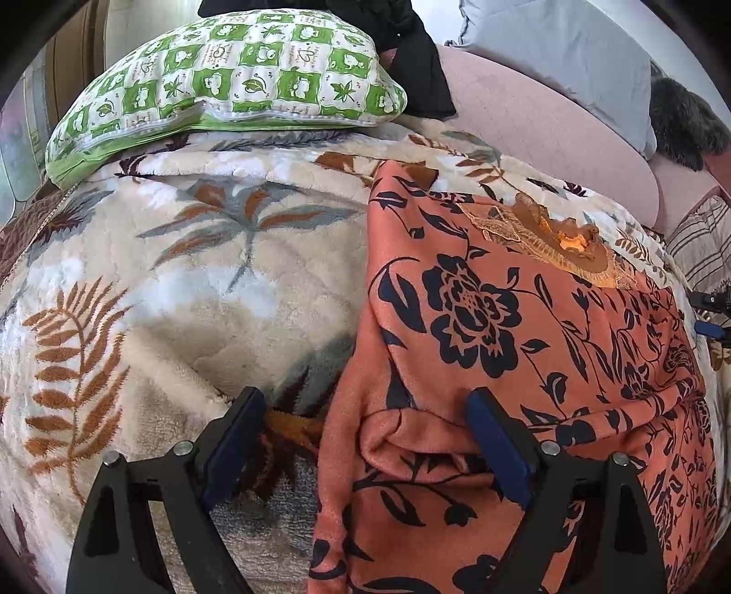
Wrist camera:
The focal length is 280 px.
Query: Roughly how much farther back than pixel column 471, row 299 is pixel column 263, row 216 in inches? Number only.
Result: 2.0
Query: From where this photo was taken, how far away is pixel column 329, row 188 in inches? Number only.
Result: 8.5
Query: For the log: distance between pixel column 246, row 534 and pixel column 263, row 216 in inches? Number only.
Result: 7.8
Query: Q: distance between pixel column 543, row 510 and pixel column 232, row 187 in inches? Number only.
Result: 11.0
Query: 3.3 in: is pixel column 543, row 510 farther than that from the camera? (yes/no)
Result: No
